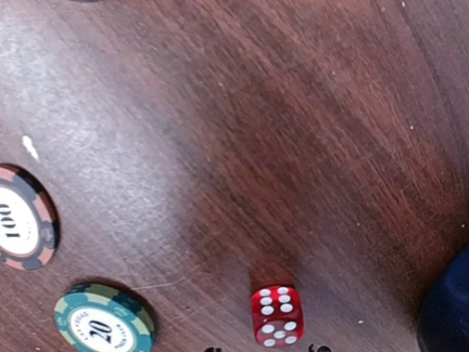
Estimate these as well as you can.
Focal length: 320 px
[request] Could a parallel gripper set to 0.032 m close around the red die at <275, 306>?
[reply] yes
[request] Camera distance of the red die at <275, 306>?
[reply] 96 mm
